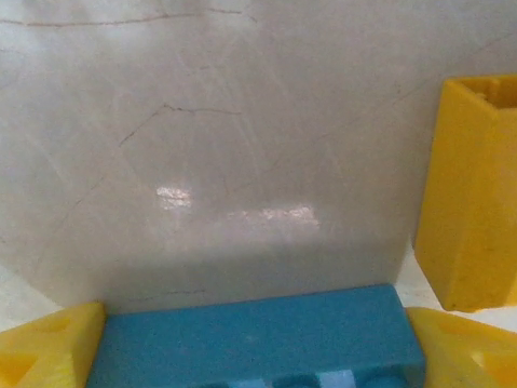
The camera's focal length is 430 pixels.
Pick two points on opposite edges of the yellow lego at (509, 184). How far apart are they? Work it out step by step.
Real size ≈ 4.0 cm
Edges: (509, 76), (509, 304)
Apparent size = 304 - 76 = 228 px
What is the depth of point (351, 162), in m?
0.08
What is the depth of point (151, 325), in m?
0.09
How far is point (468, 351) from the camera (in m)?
0.07
